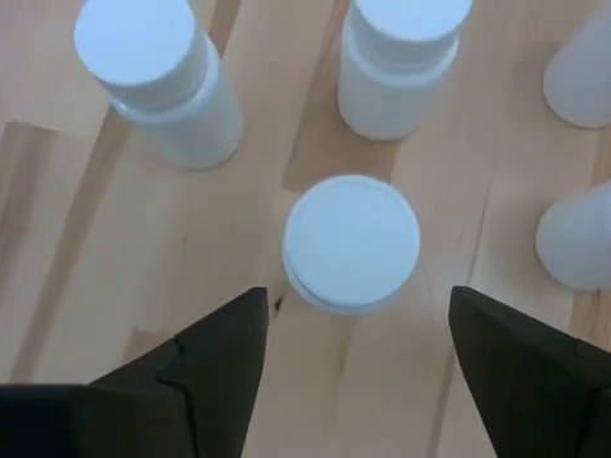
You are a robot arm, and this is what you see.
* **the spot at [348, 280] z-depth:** 10.6 cm.
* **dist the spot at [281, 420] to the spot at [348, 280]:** 9.0 cm.
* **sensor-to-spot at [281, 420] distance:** 16.6 cm.
